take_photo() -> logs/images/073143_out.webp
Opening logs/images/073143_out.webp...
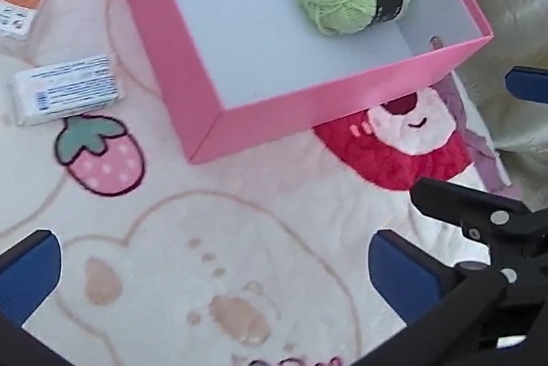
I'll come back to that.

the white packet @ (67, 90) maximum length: 3.3 inches
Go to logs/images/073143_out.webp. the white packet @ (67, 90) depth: 15.4 inches
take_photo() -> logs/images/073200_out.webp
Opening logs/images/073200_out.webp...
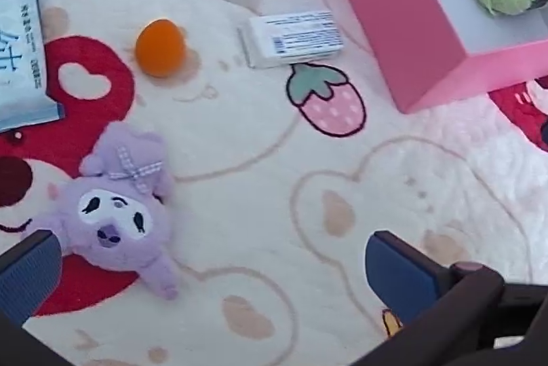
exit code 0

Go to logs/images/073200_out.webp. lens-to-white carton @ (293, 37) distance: 16.6 inches
